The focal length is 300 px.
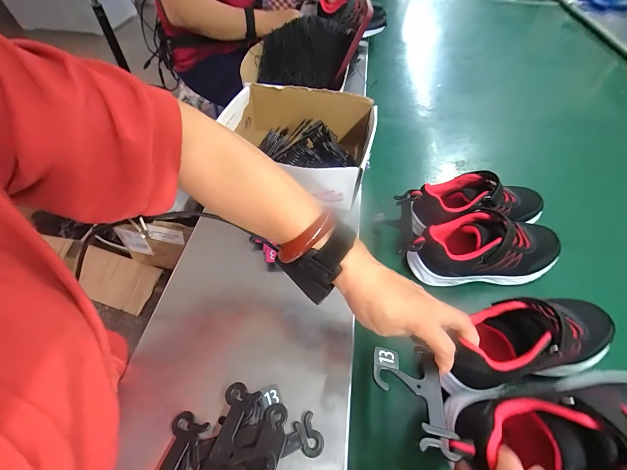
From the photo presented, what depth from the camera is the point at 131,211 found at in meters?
0.247

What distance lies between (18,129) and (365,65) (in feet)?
2.278

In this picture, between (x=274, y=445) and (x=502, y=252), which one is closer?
(x=274, y=445)

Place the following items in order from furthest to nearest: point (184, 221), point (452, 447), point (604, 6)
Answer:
point (604, 6) → point (184, 221) → point (452, 447)

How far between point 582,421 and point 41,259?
393 mm

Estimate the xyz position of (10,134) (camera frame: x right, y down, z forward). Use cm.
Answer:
(-17.3, -5.7, 17.4)

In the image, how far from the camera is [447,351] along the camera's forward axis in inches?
10.75

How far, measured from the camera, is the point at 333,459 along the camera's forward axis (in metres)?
0.346

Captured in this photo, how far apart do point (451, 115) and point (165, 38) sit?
0.937 m

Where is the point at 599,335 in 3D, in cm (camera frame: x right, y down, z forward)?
(32.6, 11.5, 34.7)

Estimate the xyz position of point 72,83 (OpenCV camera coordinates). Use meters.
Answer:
(-0.152, -0.096, 0.192)

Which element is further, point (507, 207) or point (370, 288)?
point (507, 207)

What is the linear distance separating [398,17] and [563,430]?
4.716ft

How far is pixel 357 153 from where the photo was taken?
0.593 meters

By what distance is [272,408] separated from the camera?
0.982ft

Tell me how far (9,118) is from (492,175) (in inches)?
20.28

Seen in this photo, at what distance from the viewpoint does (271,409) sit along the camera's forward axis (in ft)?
0.978

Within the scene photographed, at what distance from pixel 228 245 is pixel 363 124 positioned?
1.030 feet

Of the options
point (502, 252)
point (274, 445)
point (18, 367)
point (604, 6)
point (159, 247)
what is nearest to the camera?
point (18, 367)

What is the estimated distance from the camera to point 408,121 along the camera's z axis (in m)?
0.709

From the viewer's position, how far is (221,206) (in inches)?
10.62

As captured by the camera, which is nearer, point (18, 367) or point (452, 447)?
point (18, 367)

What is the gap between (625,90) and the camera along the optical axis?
0.926m
